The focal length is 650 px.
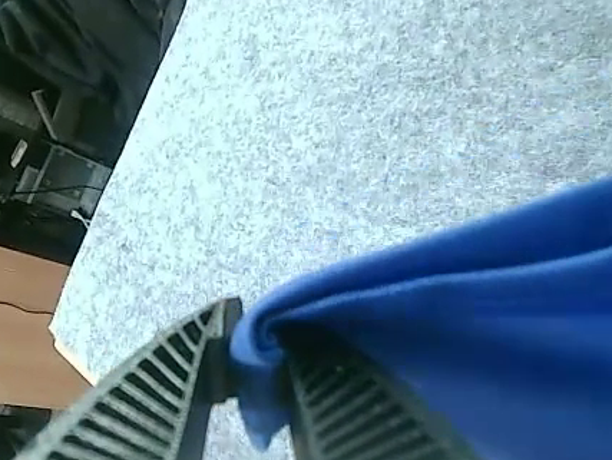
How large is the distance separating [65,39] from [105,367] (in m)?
0.558

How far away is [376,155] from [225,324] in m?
0.210

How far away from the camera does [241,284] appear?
35.6 centimetres

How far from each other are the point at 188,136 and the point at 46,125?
1.458 m

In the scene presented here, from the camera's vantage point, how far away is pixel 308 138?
1.165 ft

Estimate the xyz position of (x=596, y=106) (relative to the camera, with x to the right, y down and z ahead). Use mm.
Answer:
(115, -49, 258)

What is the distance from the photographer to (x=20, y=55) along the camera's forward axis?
2.752ft

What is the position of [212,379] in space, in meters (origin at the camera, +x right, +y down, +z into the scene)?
(-0.017, 0.027, 0.119)

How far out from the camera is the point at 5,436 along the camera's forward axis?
1.726 m

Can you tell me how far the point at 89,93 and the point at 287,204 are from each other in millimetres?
638

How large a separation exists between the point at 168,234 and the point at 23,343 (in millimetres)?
1100

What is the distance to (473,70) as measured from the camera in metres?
0.299

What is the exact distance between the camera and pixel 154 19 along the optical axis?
64.9 centimetres

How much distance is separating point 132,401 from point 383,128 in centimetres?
24.6

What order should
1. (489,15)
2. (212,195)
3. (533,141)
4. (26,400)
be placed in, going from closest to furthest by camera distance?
1. (533,141)
2. (489,15)
3. (212,195)
4. (26,400)

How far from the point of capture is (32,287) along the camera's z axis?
1388 millimetres

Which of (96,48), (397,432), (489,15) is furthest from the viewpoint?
(96,48)

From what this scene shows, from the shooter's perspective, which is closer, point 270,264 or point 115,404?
point 115,404

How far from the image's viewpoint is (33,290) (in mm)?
1387

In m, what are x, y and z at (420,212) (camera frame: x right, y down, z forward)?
(0.052, -0.008, 0.296)

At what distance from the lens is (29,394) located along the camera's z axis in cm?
137.5

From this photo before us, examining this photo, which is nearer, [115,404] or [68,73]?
[115,404]

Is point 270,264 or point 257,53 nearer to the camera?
point 270,264
